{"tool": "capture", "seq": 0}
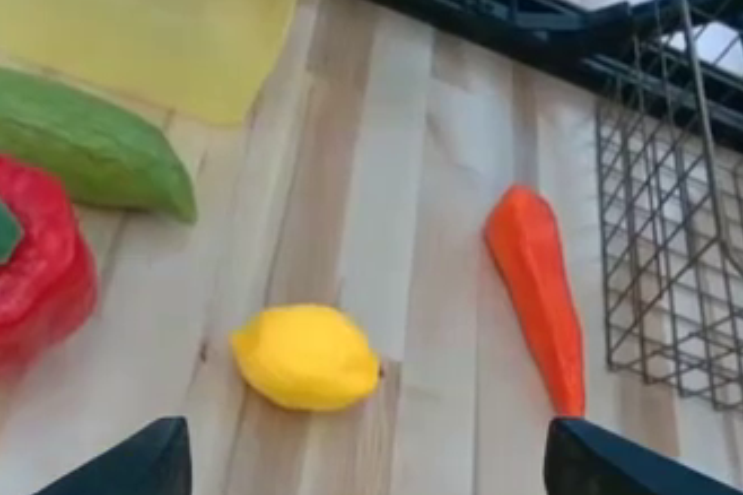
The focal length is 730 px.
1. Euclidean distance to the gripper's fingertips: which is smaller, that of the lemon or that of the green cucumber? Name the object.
the lemon
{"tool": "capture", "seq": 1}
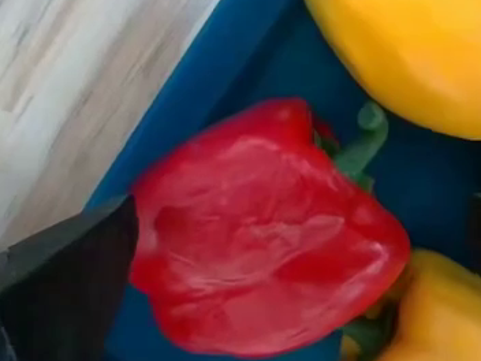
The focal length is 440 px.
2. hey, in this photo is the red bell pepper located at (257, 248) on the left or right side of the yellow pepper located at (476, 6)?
left
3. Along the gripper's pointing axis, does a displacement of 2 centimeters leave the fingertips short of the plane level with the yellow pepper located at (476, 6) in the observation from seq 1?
no
